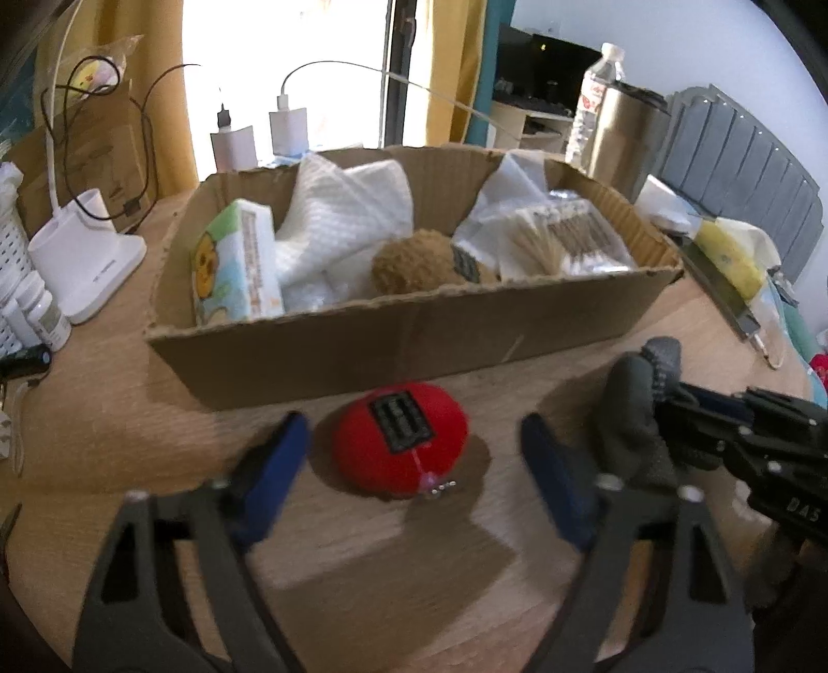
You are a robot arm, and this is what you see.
Was the camera aimed too far left to have the tissue pack centred?
1: yes
2: no
2
Poking the tissue pack so it moves away from the image's vertical centre line: left or right side?
1: right
2: left
1
If you convert top-origin pixel y to y-up coordinates using y' = height - y, which has the smaller y', the red soft ball or the tissue pack?
1: the tissue pack
2: the red soft ball
2
